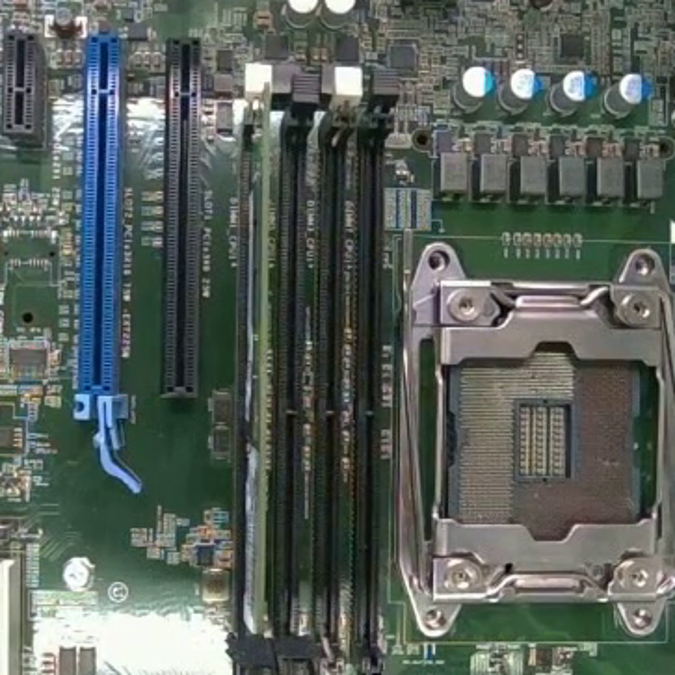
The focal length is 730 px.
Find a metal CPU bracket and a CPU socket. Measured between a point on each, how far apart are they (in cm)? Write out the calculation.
Metal CPU bracket: at (491, 322), depth: about 19.2 cm
CPU socket: at (545, 482), depth: about 19.3 cm
Difference in the image plane: about 4.5 cm
Depth difference = 19.3 - 19.2 = 0.1 cm
Straight-line distance = sqrt(difference in the image plane^2 + depth difference^2) = sqrt(4.5^2 + 0.1^2) = 4.5 cm
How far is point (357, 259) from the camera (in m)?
0.193
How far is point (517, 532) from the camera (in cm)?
19.0
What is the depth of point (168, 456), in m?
0.191
